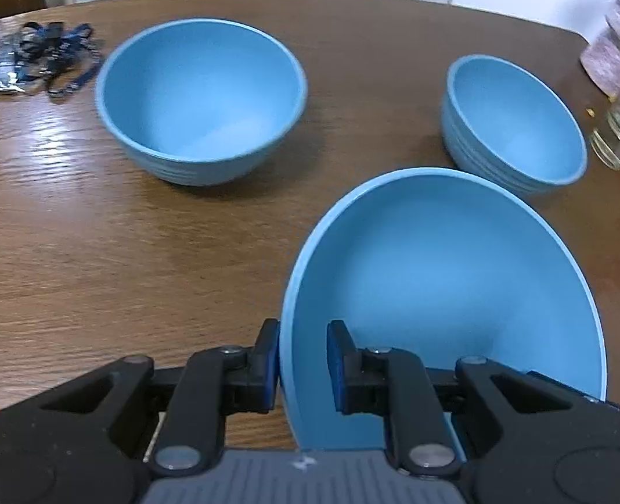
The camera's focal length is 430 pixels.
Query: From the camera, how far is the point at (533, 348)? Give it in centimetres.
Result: About 18.1 centimetres from the camera.
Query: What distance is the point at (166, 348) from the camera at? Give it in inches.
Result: Somewhere near 10.6 inches.
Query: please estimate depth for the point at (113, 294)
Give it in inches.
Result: That's 10.8 inches.
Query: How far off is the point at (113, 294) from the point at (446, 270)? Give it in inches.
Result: 8.5 inches or so.
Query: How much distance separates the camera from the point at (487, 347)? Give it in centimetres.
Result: Roughly 19.5 centimetres.
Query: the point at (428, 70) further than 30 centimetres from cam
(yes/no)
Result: yes
